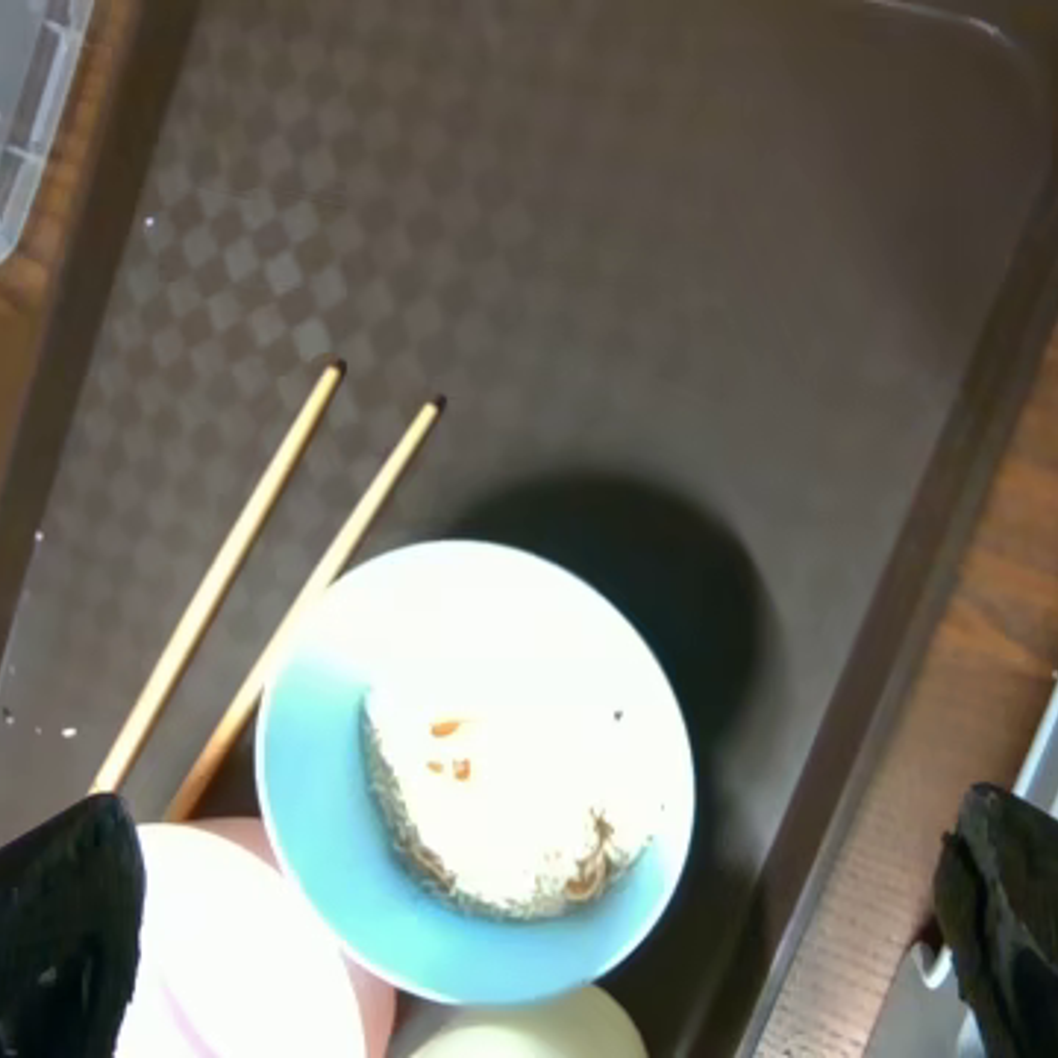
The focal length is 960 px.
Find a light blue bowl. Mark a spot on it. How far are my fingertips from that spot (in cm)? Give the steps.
Where the fingertips would meet: pixel (523, 874), depth ~ 9.5 cm
Light blue bowl: pixel (465, 606), depth ~ 27.5 cm
Ahead = object depth - fingertip depth = 27.5 - 9.5 = 18.0 cm
Right of the fingertips ~ -1.7 cm
Down from the fingertips ~ -1.1 cm
Distance = sqrt(ahead**2 + right**2 + down**2) = sqrt(18.0**2 + (-1.7)**2 + (-1.1)**2) = 18.1 cm
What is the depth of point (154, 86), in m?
0.329
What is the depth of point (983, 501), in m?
0.248
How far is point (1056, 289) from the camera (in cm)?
24.3
